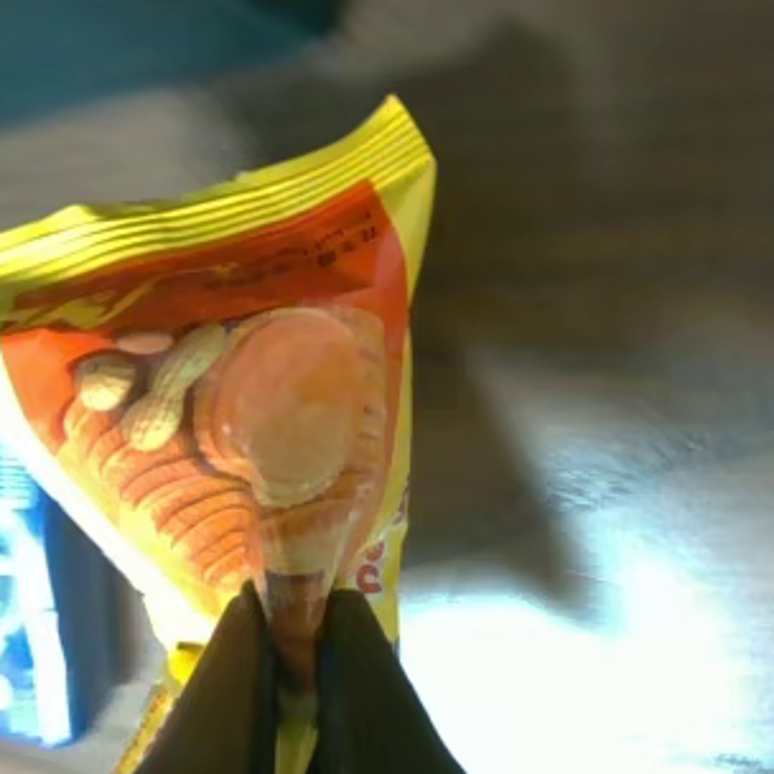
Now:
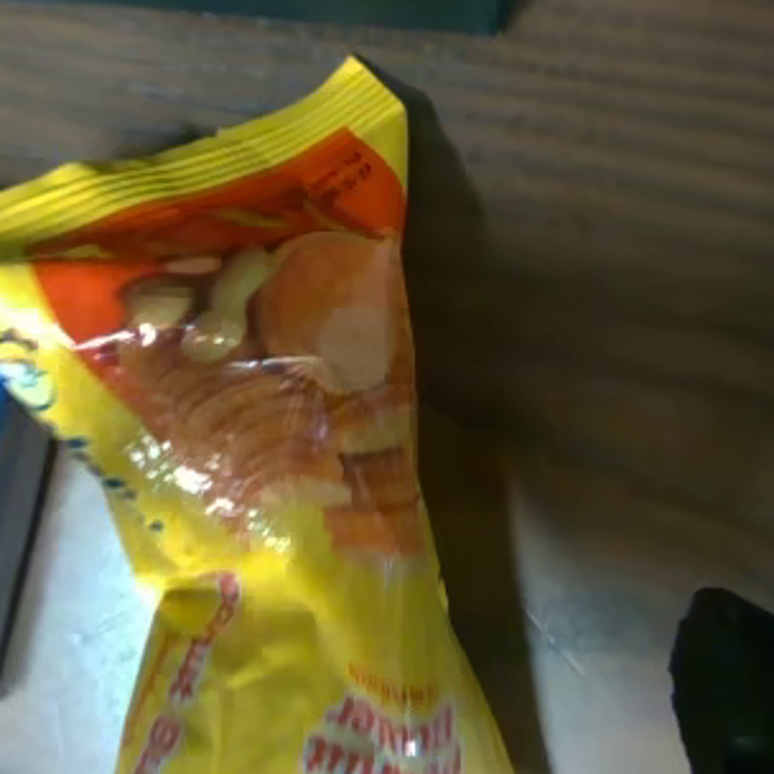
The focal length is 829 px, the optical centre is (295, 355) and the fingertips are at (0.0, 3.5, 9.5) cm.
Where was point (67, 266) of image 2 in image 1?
[28, 333]
